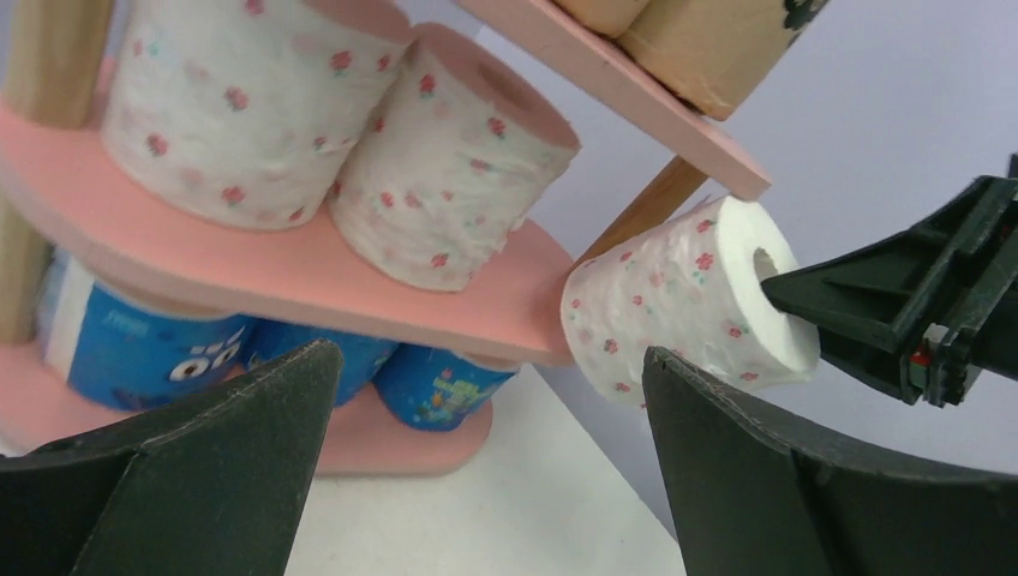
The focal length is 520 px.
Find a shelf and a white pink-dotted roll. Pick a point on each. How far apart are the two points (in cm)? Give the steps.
Shelf: at (300, 280), depth: about 25.8 cm
White pink-dotted roll: at (687, 301), depth: about 27.4 cm
Gap across the image: about 19.8 cm
Depth gap = 27.4 - 25.8 = 1.6 cm
Distance = sqrt(gap across the image^2 + depth gap^2) = sqrt(19.8^2 + 1.6^2) = 19.9 cm
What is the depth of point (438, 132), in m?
0.253
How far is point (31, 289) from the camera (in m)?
0.286
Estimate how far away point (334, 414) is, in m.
0.415
